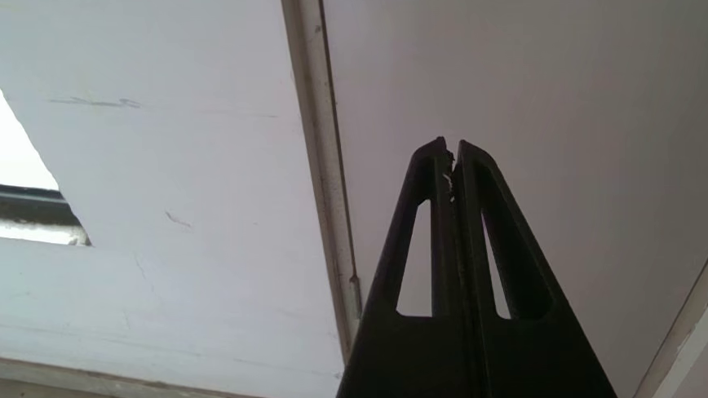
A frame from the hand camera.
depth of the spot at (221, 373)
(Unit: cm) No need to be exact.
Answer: I'd estimate 115 centimeters.
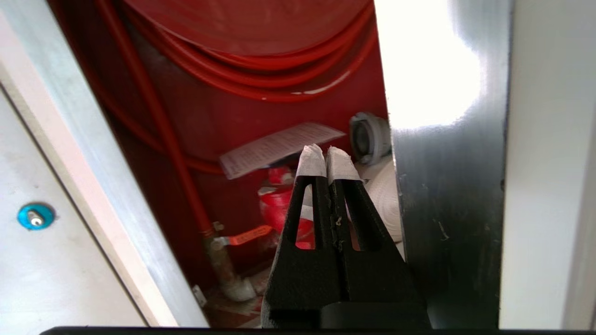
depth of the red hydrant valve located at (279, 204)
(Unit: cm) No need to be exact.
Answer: I'd estimate 52 centimeters.
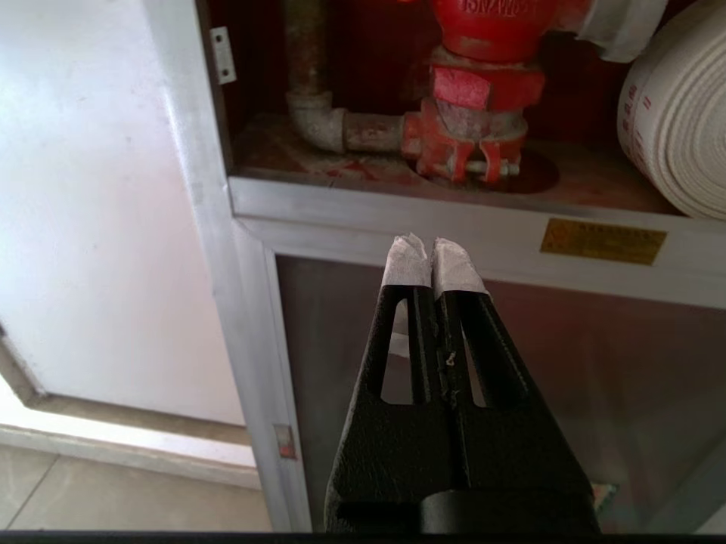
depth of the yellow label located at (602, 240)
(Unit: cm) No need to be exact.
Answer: I'd estimate 39 centimeters.
